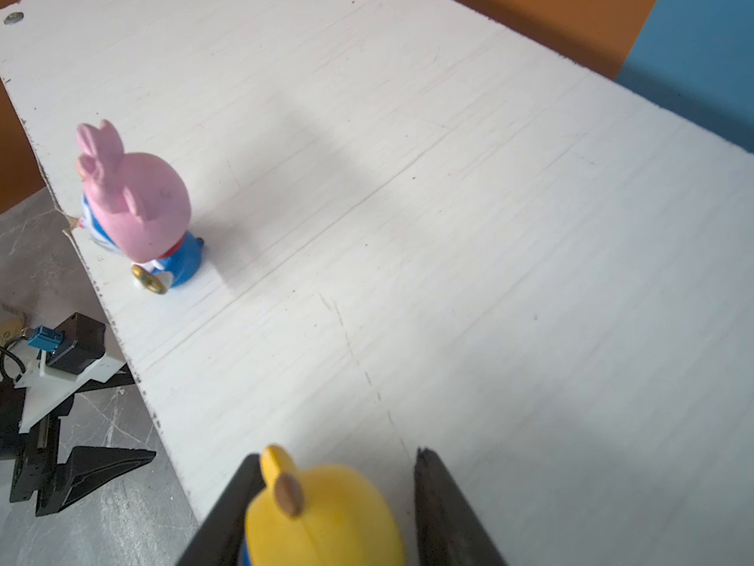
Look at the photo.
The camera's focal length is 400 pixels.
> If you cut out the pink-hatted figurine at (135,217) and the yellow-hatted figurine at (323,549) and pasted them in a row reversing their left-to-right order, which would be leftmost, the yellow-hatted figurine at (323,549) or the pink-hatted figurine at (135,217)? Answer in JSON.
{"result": "the yellow-hatted figurine"}
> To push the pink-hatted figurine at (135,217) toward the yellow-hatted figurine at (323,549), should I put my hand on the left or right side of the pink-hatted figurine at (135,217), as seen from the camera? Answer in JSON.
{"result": "left"}
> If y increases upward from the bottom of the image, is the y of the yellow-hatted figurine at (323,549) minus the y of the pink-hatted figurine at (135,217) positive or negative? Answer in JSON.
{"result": "negative"}
